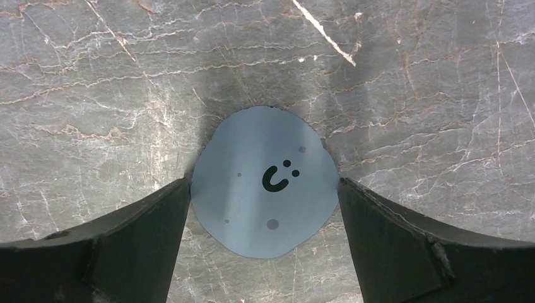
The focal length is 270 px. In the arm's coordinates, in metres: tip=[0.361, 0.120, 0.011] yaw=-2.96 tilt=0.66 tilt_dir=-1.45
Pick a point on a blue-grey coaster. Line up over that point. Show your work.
Blue-grey coaster: pixel (265, 196)
Where the gripper would land: (263, 181)
Error right in the image: about 0.001 m
Error up in the image: about -0.009 m
Image right, in the arm's axes = (cos(yaw), sin(yaw)) = (cos(-2.96), sin(-2.96)) = (-0.984, -0.181)
Image up, in the arm's axes = (-sin(yaw), cos(yaw)) = (0.181, -0.984)
Move = error right * image right + error up * image up = 0.001 * (-0.984, -0.181) + (-0.009) * (0.181, -0.984) = (-0.003, 0.009) m
Target = tip + move = (0.361, 0.120) + (-0.003, 0.009) = (0.358, 0.129) m
Length of the move = sqrt((-0.003)^2 + 0.009^2) = 0.009 m
Already lined up (within 0.02 m)? 0.009 < 0.02, so yes
